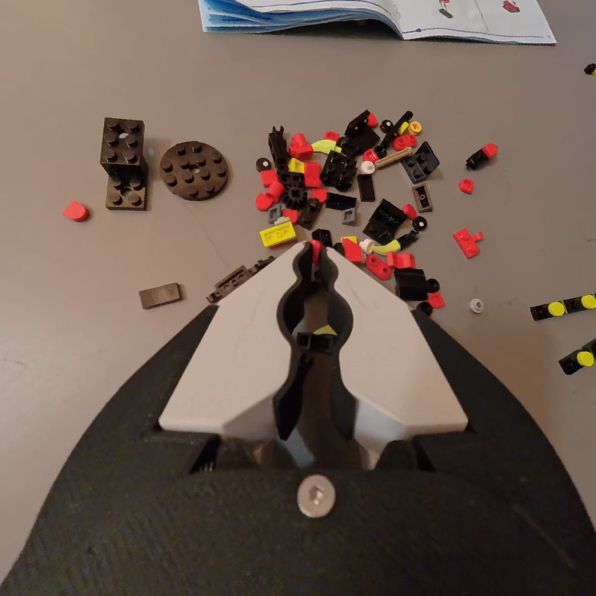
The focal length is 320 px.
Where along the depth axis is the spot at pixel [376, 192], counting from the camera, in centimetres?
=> about 17.7 cm
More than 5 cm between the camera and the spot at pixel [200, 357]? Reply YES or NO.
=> YES
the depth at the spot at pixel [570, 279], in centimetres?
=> about 18.3 cm
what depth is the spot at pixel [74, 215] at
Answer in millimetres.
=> about 148 mm
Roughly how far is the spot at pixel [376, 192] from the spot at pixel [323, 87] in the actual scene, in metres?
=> about 0.074 m
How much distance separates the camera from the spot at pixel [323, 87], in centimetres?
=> about 18.6 cm
